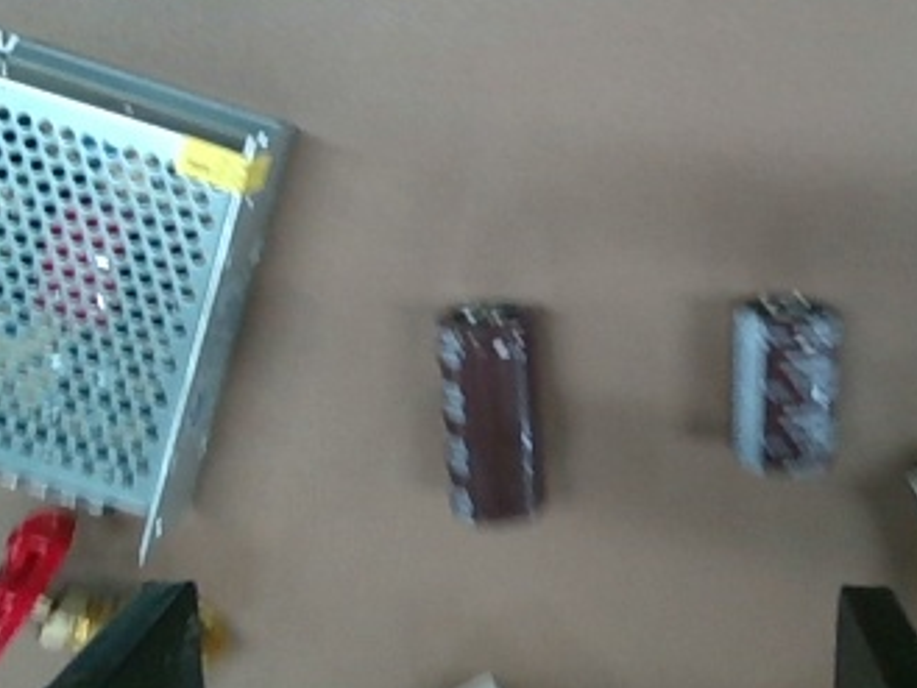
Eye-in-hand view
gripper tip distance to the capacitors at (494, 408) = 155mm
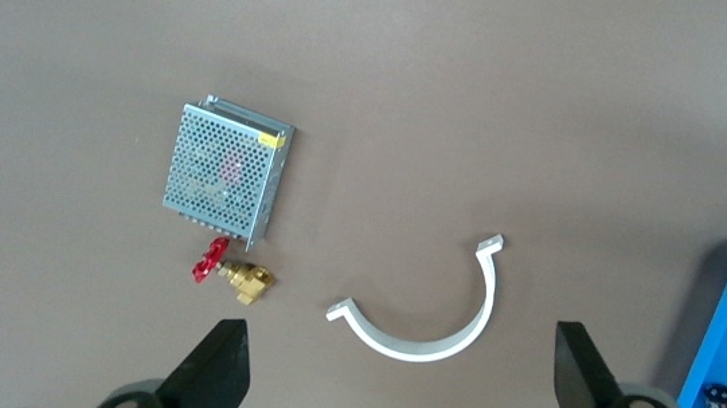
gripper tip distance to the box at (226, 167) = 400mm
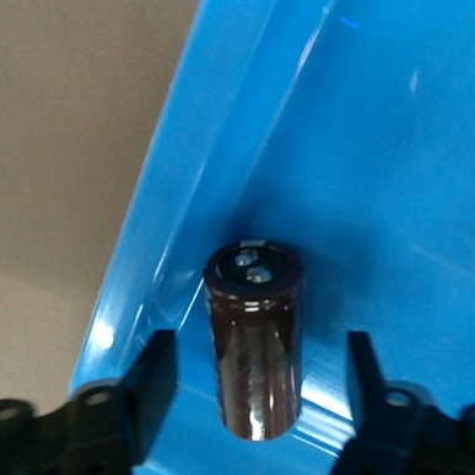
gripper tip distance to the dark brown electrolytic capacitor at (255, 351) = 40mm
